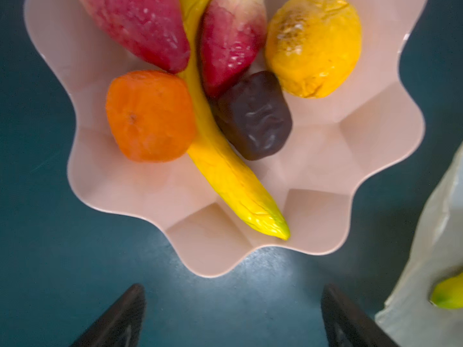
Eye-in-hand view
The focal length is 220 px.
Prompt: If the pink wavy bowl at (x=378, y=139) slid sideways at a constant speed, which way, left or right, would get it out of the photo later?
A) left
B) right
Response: A) left

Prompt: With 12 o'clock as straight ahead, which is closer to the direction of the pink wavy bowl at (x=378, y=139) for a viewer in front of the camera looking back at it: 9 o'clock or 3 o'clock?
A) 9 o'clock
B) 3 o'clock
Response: A) 9 o'clock

